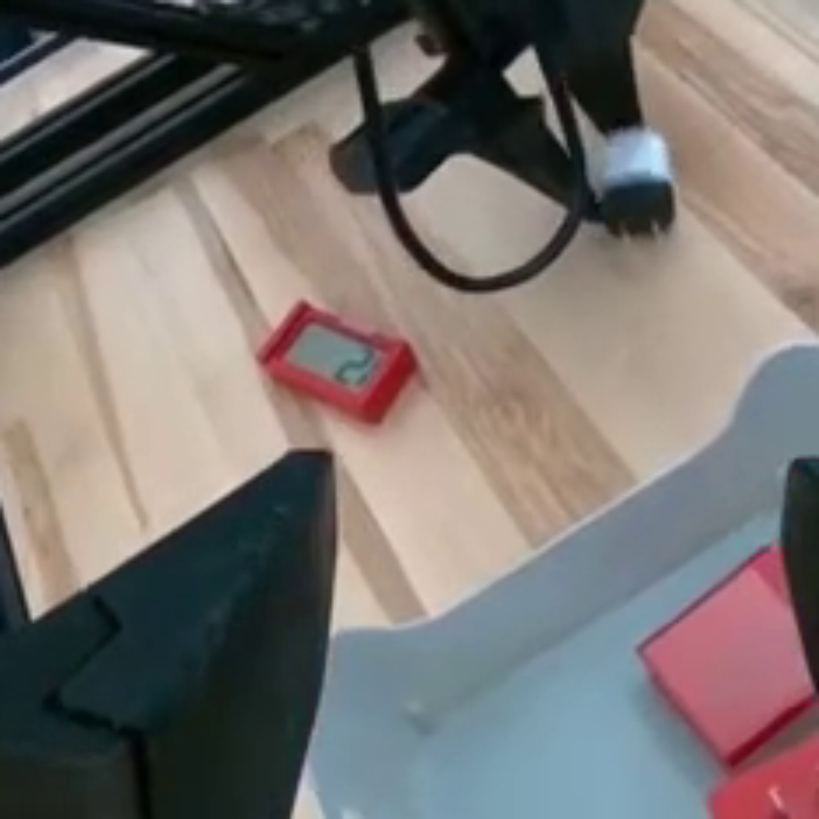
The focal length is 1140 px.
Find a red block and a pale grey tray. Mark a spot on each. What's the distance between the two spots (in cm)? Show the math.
Red block: at (722, 656), depth ~ 34.5 cm
Pale grey tray: at (512, 775), depth ~ 36.2 cm
Offset in the image plane ~ 7.7 cm
Depth offset = 36.2 - 34.5 = 1.7 cm
Total distance = sqrt(offset in the image plane**2 + depth offset**2) = sqrt(7.7**2 + 1.7**2) = 7.9 cm
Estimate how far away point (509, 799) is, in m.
0.358
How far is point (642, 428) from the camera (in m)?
0.428
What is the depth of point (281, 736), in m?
0.086
